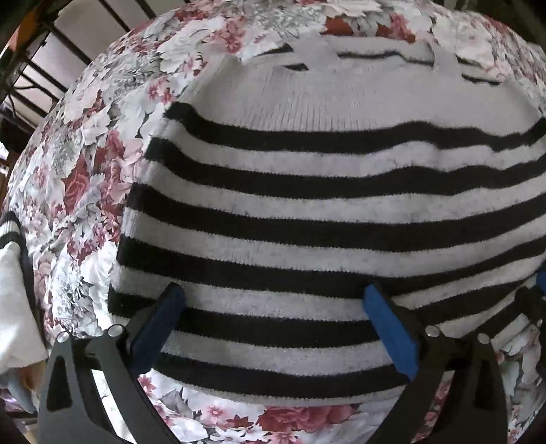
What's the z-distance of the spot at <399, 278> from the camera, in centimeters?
Maybe 9.4 cm.
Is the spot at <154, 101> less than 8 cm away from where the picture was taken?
No
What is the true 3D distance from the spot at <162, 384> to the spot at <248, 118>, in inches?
About 7.7 in, straight-line.
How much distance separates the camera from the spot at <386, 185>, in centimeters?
Close to 10.5 cm.
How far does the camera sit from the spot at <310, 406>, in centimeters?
The camera is 8.1 cm from the spot at <310, 406>.
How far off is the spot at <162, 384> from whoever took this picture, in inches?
Estimated at 4.3 in.
